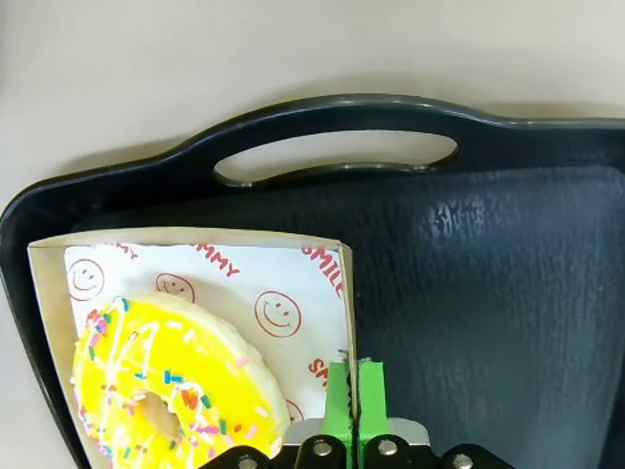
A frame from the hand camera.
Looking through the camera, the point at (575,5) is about 154 mm away.
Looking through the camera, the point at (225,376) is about 156 mm away.
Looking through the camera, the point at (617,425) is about 196 mm away.
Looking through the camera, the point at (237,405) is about 156 mm away.
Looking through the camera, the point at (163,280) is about 169 mm away.
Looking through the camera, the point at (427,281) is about 186 mm away.
